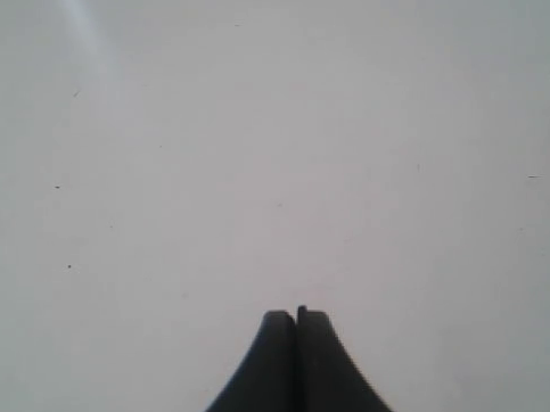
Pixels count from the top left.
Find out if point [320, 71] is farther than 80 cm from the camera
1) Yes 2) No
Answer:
2) No
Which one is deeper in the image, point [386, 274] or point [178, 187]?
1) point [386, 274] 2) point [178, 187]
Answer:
2) point [178, 187]
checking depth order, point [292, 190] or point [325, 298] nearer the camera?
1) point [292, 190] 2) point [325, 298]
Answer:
2) point [325, 298]
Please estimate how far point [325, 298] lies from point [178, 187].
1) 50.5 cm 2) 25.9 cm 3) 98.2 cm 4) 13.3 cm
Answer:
4) 13.3 cm
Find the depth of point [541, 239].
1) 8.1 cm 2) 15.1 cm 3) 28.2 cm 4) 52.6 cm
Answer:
3) 28.2 cm
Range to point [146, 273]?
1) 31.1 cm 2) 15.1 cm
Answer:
1) 31.1 cm
